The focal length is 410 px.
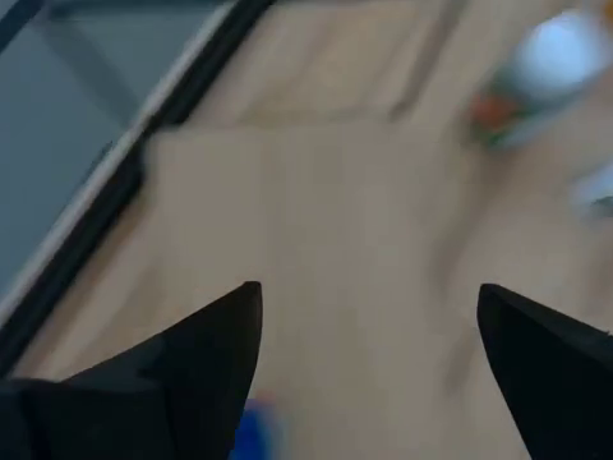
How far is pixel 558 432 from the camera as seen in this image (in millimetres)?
72

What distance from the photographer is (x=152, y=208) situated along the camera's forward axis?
0.31m

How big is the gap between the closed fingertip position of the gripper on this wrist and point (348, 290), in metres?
0.20

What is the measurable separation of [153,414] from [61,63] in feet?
5.14

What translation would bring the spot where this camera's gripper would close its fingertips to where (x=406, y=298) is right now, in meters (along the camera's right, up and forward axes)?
(0.055, -0.031, 0.192)

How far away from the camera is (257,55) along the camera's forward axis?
0.39 meters

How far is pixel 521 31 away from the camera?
39.5cm

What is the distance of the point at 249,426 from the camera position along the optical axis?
214mm

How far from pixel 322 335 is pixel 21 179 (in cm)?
130.2

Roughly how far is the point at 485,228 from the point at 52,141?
4.358 ft

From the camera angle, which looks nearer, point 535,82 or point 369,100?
point 535,82

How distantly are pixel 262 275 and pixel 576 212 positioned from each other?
28.8cm

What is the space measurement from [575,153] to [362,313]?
261 millimetres

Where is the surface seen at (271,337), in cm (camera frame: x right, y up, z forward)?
(-2.4, -7.6, 29.4)

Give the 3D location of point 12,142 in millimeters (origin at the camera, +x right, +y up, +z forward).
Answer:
(-864, 258, 1285)

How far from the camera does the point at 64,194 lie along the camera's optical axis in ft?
4.13

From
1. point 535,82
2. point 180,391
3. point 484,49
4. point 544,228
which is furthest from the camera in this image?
point 484,49

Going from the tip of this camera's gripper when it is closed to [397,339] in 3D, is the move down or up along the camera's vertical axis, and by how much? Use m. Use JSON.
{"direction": "down", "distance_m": 0.059}

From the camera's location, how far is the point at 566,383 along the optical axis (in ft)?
0.23

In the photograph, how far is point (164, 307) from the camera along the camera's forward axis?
298 millimetres

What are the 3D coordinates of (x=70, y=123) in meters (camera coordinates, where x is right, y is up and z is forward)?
(-0.704, 0.320, 1.298)

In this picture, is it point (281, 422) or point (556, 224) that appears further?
point (556, 224)

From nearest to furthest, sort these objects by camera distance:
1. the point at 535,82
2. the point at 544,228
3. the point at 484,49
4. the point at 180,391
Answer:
the point at 180,391 → the point at 535,82 → the point at 544,228 → the point at 484,49

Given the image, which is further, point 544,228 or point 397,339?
point 544,228

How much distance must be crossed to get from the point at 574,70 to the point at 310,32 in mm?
234

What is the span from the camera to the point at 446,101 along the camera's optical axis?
14.96 inches

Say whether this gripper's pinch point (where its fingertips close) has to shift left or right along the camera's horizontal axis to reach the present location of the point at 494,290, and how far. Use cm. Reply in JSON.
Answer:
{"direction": "right", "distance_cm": 2.7}
